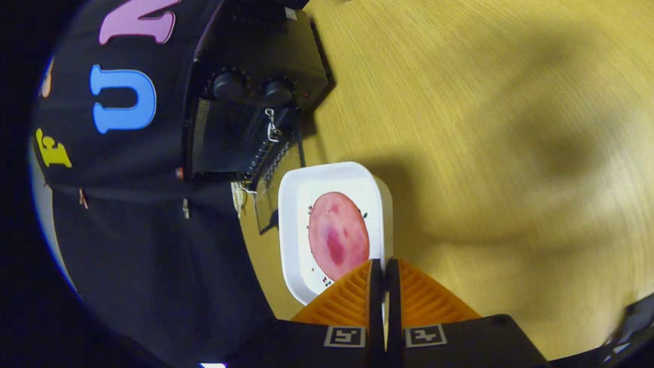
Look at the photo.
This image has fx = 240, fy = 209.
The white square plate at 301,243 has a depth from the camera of 264 millimetres.
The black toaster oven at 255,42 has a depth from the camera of 258 millimetres.
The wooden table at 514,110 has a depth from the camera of 131 millimetres.
